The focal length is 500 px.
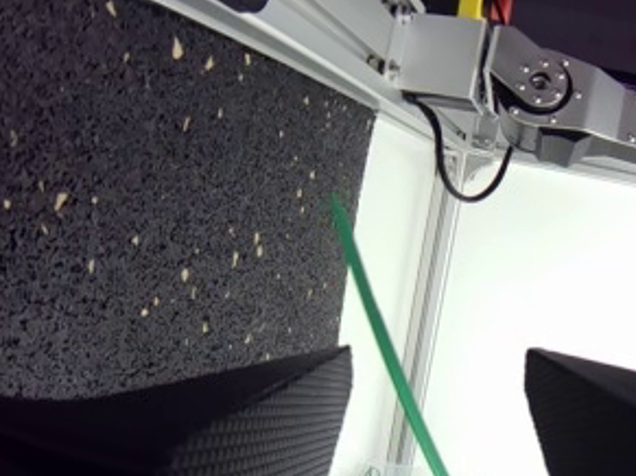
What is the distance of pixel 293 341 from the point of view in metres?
0.326

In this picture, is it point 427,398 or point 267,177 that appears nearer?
point 267,177

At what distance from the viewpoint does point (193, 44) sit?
7.06 inches

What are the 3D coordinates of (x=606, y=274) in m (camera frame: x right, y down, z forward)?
(0.423, 0.056, 0.646)

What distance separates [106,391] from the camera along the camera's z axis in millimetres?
172

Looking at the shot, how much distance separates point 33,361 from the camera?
13.9 cm

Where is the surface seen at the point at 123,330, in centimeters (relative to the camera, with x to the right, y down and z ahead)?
(-7.6, 3.4, 17.8)

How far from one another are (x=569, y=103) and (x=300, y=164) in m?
0.173

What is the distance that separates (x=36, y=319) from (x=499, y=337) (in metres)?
0.703

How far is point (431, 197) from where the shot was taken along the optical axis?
710 mm

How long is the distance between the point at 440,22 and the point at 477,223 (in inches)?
18.21

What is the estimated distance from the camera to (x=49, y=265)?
141 millimetres

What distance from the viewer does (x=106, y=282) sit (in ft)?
0.546

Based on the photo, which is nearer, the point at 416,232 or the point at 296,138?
the point at 296,138

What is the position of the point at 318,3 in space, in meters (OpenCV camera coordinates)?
(-0.005, -0.108, 0.213)

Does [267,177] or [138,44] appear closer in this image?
[138,44]

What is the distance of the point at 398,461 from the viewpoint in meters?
0.762

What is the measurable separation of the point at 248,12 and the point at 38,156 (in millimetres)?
85

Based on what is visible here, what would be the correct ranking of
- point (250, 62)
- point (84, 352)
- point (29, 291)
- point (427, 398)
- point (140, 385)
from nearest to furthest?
point (29, 291) → point (84, 352) → point (140, 385) → point (250, 62) → point (427, 398)

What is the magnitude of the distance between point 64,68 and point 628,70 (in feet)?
9.307

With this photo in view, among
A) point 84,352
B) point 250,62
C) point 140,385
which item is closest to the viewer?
point 84,352

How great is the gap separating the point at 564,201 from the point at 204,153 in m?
0.617

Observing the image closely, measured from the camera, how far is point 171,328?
0.674 ft
